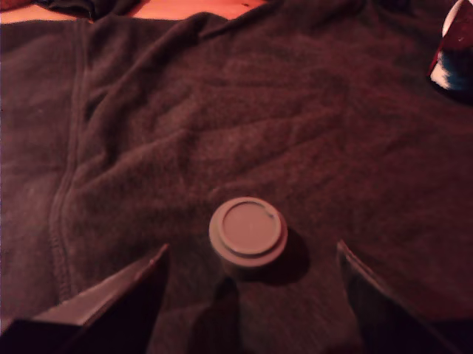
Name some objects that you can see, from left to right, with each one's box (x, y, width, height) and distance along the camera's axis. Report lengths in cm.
- dark cloth garment: [1, 0, 472, 353]; 22.3 cm
- white round lidded jar: [209, 197, 79, 80]; 15.1 cm
- red blue white cup: [429, 0, 44, 104]; 30.9 cm

